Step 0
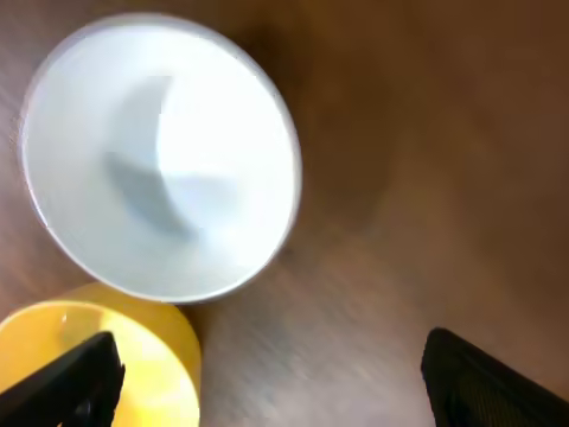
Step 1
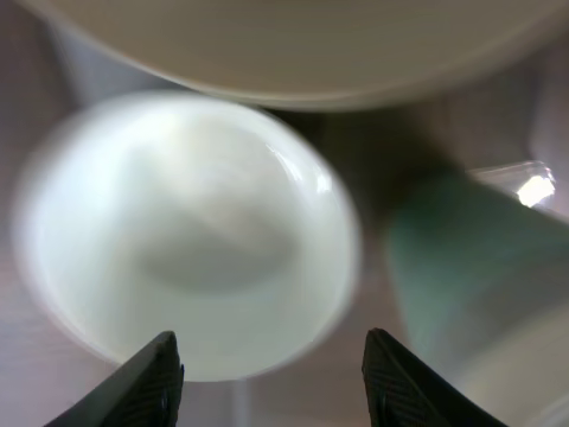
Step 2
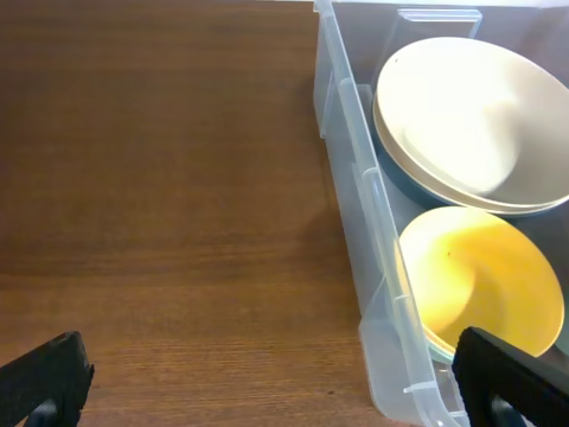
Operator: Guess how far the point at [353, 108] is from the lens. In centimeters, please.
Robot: 26.6
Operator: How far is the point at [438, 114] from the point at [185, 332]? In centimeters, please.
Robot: 33.7
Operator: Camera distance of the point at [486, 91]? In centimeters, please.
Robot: 41.8
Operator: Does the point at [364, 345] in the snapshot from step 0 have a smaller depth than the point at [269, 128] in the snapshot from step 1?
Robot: nope
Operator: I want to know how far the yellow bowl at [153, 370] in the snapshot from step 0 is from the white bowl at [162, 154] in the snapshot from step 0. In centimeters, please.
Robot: 14.0
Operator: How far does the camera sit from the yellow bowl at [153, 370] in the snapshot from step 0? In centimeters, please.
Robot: 24.5
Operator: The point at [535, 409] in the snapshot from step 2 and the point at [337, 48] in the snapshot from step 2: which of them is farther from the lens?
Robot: point at [337, 48] in the snapshot from step 2
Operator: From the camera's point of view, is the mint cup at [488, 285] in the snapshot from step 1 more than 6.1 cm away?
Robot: yep
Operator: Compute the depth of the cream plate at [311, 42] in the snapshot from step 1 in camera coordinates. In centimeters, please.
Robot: 16.4
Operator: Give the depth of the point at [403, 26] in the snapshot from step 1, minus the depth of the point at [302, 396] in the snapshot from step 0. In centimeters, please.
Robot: -8.2
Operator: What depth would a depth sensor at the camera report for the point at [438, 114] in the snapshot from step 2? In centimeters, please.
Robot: 41.8
